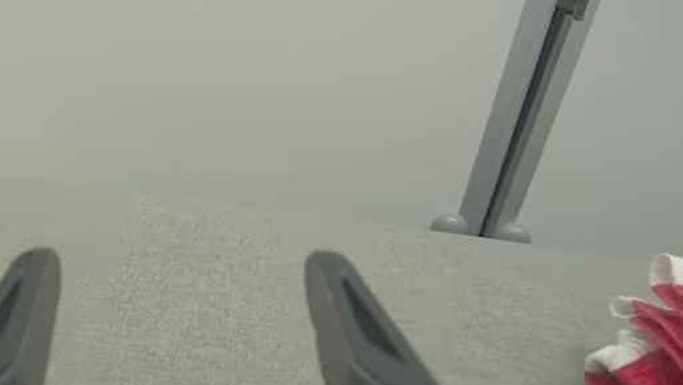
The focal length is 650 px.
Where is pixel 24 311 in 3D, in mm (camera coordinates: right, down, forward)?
(-41, 16, 79)

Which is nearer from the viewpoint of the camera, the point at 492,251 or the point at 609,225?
the point at 492,251

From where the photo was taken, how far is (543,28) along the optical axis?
724 mm

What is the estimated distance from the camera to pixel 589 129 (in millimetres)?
770

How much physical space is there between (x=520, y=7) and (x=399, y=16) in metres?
0.12

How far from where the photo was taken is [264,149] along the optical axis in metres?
0.77

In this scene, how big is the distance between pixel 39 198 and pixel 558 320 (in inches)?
13.23

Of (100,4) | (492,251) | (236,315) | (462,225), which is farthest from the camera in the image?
(462,225)

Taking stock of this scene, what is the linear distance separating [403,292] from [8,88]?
0.59 meters

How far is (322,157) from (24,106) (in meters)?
0.37

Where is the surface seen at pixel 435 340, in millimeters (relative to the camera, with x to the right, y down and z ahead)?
(45, 74, 338)

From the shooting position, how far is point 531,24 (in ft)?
2.37

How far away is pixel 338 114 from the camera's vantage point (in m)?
0.76

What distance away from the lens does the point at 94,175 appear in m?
0.79

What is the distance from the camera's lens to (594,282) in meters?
0.44

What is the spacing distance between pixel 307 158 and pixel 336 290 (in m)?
0.69

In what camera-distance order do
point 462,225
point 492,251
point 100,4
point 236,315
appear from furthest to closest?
point 462,225
point 100,4
point 492,251
point 236,315

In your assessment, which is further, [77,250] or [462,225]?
[462,225]

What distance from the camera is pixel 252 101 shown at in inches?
29.42

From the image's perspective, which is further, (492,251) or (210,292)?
(492,251)

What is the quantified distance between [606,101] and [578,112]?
0.091ft

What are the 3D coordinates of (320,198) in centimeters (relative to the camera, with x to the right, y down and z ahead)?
(-2.8, 0.8, 79.8)

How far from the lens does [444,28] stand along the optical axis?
0.72 meters
